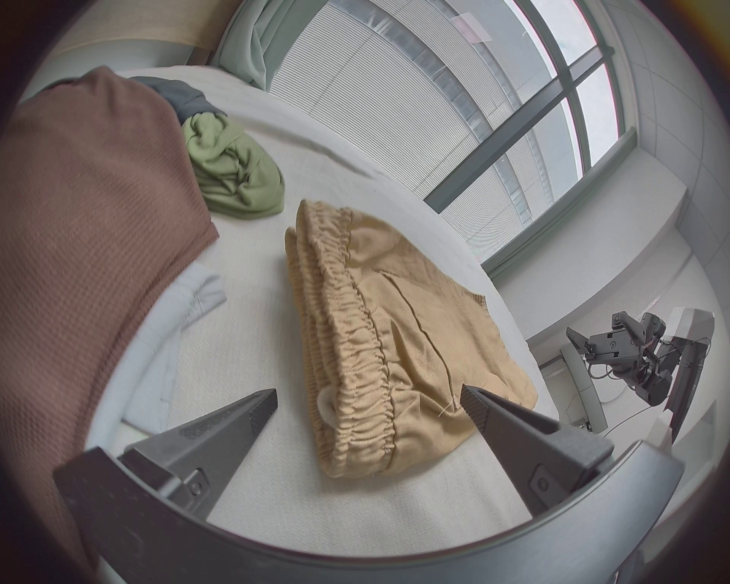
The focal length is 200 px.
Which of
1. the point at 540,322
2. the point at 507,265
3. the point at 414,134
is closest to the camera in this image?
the point at 414,134

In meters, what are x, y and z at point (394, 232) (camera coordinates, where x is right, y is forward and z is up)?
(0.028, 0.177, 0.055)

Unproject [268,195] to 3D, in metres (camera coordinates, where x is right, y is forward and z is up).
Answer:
(-0.082, 0.148, 0.083)

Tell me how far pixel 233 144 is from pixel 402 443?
0.784 ft

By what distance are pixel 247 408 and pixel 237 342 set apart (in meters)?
0.040

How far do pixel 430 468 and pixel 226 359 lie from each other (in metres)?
0.158

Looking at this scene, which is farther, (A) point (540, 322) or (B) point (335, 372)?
(A) point (540, 322)

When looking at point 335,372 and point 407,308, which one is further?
point 407,308

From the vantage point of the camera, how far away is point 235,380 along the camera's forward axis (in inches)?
3.16

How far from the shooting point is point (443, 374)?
0.358 feet

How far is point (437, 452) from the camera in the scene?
95 mm

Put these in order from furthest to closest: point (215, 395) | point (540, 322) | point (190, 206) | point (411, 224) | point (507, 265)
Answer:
1. point (507, 265)
2. point (540, 322)
3. point (411, 224)
4. point (190, 206)
5. point (215, 395)

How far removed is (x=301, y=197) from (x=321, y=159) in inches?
7.64

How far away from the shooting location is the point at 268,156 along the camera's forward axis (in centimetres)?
16.0

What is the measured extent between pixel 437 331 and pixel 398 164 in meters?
1.276

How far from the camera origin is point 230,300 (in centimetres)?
10.1

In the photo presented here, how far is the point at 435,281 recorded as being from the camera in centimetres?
26.8

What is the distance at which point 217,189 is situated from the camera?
4.73 inches

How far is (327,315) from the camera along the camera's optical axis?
86mm

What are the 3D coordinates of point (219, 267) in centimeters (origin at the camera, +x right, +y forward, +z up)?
(-9.1, 10.6, 1.5)

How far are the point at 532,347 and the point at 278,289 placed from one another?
2543mm

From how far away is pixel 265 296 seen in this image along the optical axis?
118mm
